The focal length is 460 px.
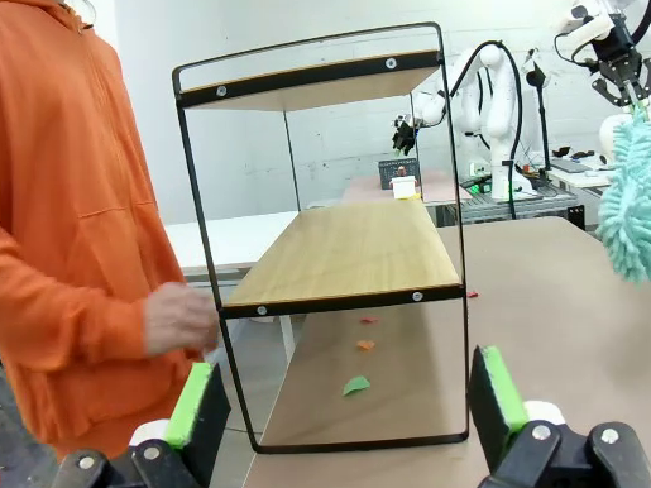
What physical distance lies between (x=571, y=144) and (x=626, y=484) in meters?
3.996

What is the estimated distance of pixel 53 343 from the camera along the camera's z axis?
39.3 centimetres

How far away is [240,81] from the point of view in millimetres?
326

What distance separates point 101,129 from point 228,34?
3245 mm

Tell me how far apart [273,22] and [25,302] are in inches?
137.97

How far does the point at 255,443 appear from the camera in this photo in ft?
1.391

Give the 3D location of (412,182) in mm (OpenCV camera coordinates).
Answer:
(398, -280, 2040)

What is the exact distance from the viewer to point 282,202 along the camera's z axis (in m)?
3.725

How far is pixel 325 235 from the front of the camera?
55.5 centimetres

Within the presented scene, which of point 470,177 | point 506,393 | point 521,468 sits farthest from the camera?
point 470,177

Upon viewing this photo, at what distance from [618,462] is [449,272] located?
297 mm

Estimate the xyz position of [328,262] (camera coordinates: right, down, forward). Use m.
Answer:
(0.003, 0.018, 0.450)

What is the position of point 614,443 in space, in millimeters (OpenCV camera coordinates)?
(67, 46, 83)

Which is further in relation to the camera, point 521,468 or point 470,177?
point 470,177

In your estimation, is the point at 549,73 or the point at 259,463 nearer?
the point at 259,463

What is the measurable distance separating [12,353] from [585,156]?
10.357 ft

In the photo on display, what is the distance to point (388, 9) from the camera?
3289mm

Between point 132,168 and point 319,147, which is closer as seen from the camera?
point 132,168

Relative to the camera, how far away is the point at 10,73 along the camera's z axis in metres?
0.397

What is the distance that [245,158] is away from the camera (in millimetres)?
3570

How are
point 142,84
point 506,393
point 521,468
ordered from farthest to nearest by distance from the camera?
point 142,84 > point 506,393 > point 521,468

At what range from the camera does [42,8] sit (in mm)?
466

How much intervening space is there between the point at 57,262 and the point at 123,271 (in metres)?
0.087
